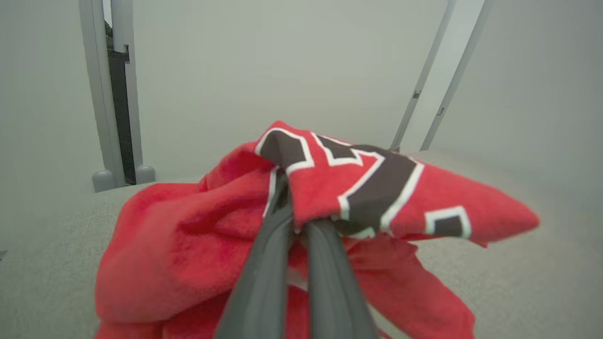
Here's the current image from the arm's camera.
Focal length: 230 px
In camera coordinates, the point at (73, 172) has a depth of 18.0 in.
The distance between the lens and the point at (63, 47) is 14.3 in.
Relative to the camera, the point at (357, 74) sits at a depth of 30.9 in.
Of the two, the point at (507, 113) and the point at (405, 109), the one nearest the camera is the point at (507, 113).
